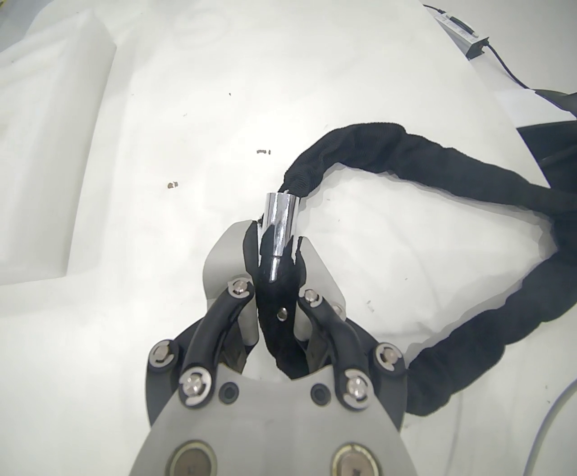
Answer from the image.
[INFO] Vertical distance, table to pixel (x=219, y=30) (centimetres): 0
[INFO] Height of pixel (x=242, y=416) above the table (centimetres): 9
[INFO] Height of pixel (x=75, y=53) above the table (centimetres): 3
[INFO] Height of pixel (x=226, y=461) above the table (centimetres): 9
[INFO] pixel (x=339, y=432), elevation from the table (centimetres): 9
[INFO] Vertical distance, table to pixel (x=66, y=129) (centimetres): 2
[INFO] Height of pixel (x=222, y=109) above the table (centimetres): 0
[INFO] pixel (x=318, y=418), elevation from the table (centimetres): 8
